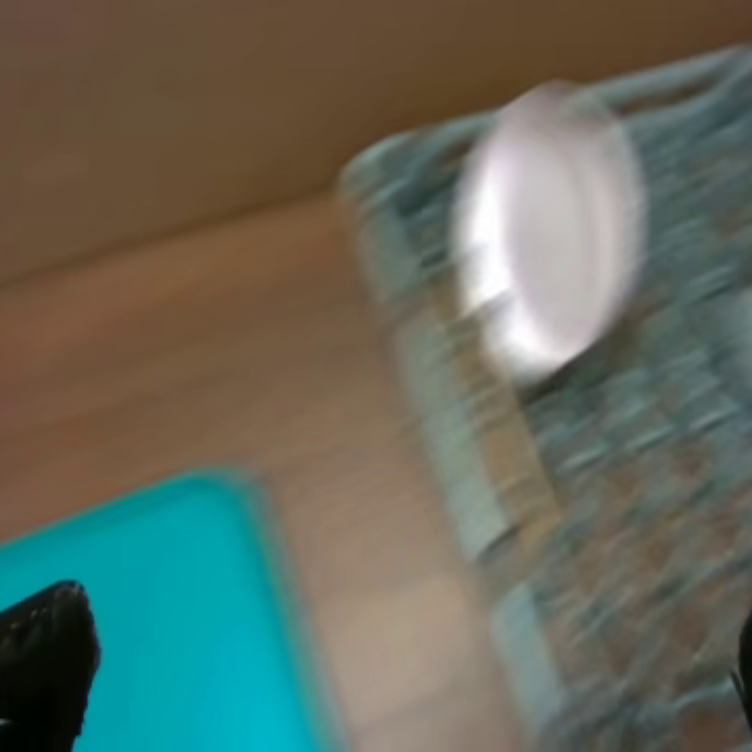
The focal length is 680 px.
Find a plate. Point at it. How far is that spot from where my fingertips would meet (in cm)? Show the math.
Where the fingertips would meet: at (414, 622), depth ≈ 9.5 cm
Plate: at (548, 220), depth ≈ 46.6 cm
Ahead = object depth − fingertip depth = 46.6 − 9.5 = 37.1 cm
Right of the fingertips ≈ 9.1 cm
Down from the fingertips ≈ -14.0 cm
Straight-line distance = √(ahead² + right² + down²) = √(37.1² + 9.1² + (-14.0)²) = 40.7 cm
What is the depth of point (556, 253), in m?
0.464
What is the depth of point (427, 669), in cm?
45.7
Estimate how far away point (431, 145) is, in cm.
55.6
